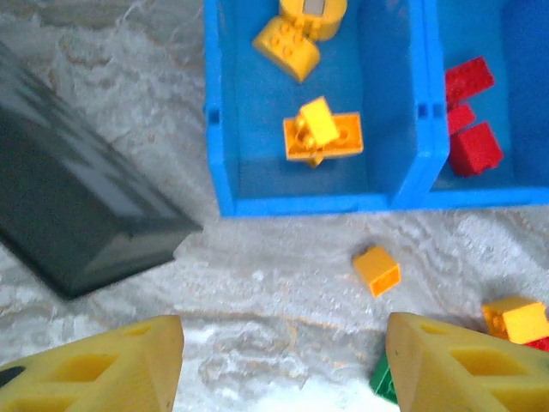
In the camera's view, which direction should the gripper travel to get farther from the yellow brick at (378, 270), left or right?
left
Were the yellow brick at (378, 270) moved across to the gripper's other side, would it appear right of the gripper in the image?
no
The blue bin at (371, 72) sits toward which compass direction, east or west, if this photo was taken with the camera level and looking north?
east
